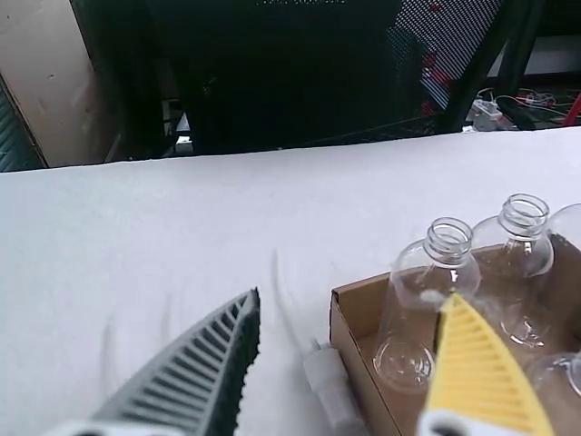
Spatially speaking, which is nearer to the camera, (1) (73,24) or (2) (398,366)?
(2) (398,366)

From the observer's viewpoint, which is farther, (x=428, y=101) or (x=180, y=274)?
(x=428, y=101)

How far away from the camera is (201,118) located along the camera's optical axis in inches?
26.80

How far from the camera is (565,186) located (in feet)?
1.319

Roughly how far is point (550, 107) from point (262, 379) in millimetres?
2154

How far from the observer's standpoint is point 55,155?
4.222ft

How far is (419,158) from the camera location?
450mm

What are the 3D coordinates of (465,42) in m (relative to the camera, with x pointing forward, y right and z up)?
(0.599, 0.252, 0.258)

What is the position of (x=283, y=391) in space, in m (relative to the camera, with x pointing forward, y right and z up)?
(0.264, -0.005, -0.111)

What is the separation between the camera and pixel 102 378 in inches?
10.93

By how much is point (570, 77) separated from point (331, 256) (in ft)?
8.096

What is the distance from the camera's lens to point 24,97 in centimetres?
114.7

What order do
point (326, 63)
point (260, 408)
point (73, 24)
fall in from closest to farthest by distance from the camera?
point (260, 408), point (326, 63), point (73, 24)

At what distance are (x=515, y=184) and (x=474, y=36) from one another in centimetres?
29.5

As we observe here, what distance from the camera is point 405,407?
0.837ft

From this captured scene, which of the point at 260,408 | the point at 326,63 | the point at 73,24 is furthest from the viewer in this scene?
the point at 73,24

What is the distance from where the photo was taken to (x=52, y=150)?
4.174ft

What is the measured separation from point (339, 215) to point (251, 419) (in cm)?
19.7

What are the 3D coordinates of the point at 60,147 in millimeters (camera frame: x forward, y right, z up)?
(1312, -739, 228)

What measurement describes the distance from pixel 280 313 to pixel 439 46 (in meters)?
0.488

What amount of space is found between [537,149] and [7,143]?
120.0 cm

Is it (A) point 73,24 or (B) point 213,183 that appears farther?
(A) point 73,24

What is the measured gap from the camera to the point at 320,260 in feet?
1.132
